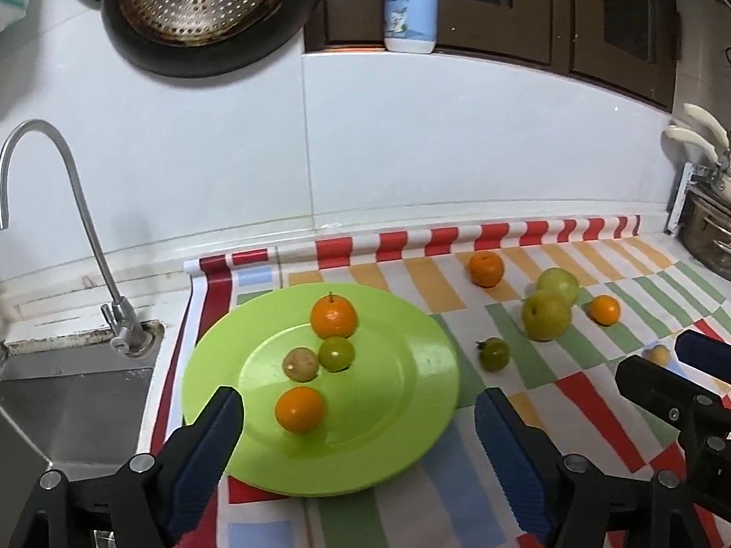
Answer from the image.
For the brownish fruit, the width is 29 mm.
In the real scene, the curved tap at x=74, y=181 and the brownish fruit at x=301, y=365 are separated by 257 mm, point to point.
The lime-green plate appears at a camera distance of 260 mm.
